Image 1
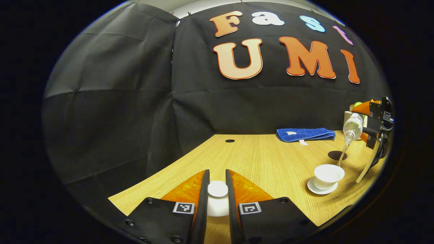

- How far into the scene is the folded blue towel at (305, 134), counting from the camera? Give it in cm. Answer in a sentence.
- The folded blue towel at (305, 134) is at a depth of 56.6 cm.
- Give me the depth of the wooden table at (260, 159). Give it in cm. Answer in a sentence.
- In camera coordinates, the wooden table at (260, 159) has a depth of 43.0 cm.
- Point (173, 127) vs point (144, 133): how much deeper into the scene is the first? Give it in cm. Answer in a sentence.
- Point (173, 127) is more remote from the camera than point (144, 133) by 24.9 cm.
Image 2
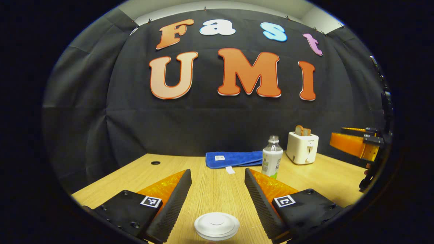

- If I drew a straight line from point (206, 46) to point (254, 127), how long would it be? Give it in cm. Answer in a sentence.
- The estimated distance from point (254, 127) to point (206, 46) is 64.4 cm.
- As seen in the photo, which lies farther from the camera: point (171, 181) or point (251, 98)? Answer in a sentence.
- Ranking point (171, 181) and point (251, 98) by depth, the farther comes out as point (251, 98).
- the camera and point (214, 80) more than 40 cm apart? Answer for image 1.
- Yes.
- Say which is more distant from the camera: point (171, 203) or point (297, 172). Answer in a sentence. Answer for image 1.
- Of the two, point (171, 203) and point (297, 172), the farther is point (297, 172).
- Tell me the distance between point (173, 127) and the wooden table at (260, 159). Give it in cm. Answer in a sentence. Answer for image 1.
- The distance from point (173, 127) to the wooden table at (260, 159) is 63.5 cm.
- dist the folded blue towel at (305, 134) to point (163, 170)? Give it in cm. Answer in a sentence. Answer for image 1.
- Between the folded blue towel at (305, 134) and point (163, 170), the distance is 76.0 cm.
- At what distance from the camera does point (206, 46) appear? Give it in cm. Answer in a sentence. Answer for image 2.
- Along the camera's viewing axis, point (206, 46) is 59.1 cm out.
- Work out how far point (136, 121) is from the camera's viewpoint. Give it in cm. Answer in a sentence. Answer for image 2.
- Along the camera's viewing axis, point (136, 121) is 66.4 cm out.
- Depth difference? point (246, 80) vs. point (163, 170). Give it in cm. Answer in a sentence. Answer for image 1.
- How much farther point (246, 80) is than point (163, 170) from the camera: 34.5 cm.
